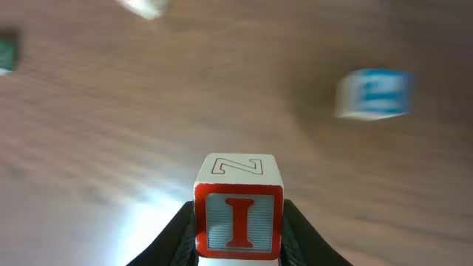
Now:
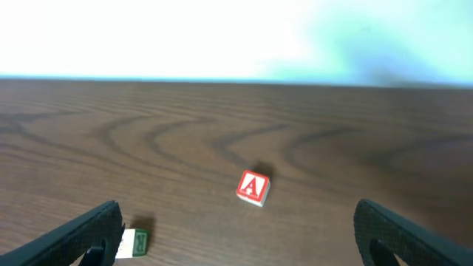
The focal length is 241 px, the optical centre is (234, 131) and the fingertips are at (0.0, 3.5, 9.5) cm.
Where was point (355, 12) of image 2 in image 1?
out of view
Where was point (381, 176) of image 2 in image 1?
out of view
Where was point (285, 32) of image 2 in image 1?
out of view
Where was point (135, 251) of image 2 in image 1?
out of view
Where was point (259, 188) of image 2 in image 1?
out of view
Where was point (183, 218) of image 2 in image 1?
[56, 33]
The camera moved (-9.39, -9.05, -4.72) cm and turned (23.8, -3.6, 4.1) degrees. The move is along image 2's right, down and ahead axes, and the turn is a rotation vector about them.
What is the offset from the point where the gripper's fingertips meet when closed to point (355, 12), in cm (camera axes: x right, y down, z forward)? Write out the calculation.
In image 1: out of view, so can't triangulate
Depth by eye: about 26.0 cm
Right of the camera: about 13.3 cm
Down from the camera: about -13.0 cm
From the fingertips = (right, down, depth) - fingertips = (13.3, -13.0, 26.0) - (0.0, 3.5, 9.5) = (13.3, -16.5, 16.5) cm
Is that point where the fingertips would close? no
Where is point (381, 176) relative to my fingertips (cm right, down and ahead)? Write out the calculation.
In image 1: out of view, so can't triangulate
Depth by eye: about 27.7 cm
Right of the camera: about 17.2 cm
Down from the camera: about 5.2 cm
From the fingertips = (right, down, depth) - fingertips = (17.2, 5.2, 27.7) - (0.0, 3.5, 9.5) = (17.2, 1.7, 18.2) cm
Is that point where the fingertips would close? no
